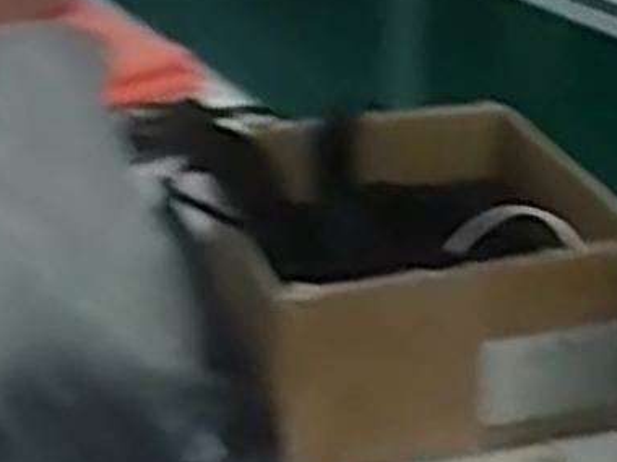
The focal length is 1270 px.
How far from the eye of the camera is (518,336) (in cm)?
58.8

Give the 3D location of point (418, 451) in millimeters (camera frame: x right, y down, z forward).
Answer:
(53, 107, 608)

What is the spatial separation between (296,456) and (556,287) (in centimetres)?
14.5

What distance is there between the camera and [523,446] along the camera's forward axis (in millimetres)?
610

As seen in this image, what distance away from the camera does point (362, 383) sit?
0.583 m

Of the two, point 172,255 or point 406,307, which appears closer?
point 406,307

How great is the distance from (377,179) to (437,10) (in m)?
1.209

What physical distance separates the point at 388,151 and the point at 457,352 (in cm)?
16.5

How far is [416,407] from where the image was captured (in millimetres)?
596

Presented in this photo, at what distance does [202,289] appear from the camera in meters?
0.644

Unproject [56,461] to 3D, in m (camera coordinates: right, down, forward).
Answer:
(-0.136, 0.125, 0.697)

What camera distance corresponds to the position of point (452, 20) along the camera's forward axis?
191.0 centimetres

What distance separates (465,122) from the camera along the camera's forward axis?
0.721 metres

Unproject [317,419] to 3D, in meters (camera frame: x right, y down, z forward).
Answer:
(0.004, 0.087, 0.585)

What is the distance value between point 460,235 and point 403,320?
135mm

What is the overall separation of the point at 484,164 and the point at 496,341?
0.168 meters

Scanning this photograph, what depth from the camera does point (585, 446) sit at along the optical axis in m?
0.604

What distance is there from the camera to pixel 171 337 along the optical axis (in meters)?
0.668

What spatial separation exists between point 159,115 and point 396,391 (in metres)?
0.395
